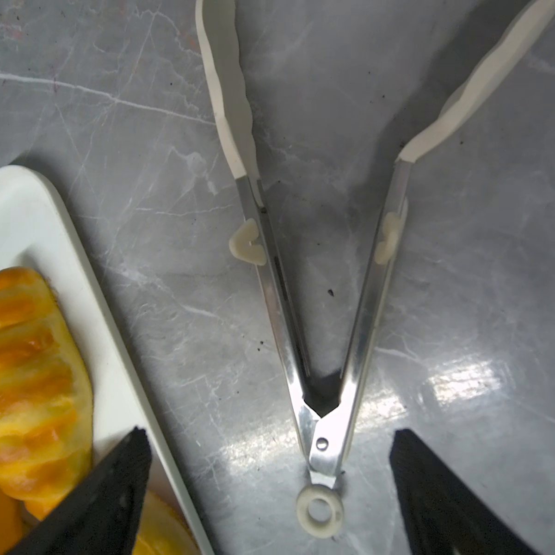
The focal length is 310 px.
**Question:** How far are the fingers' ends from the croissant at 17,401, in meters?
**Answer:** around 0.154 metres

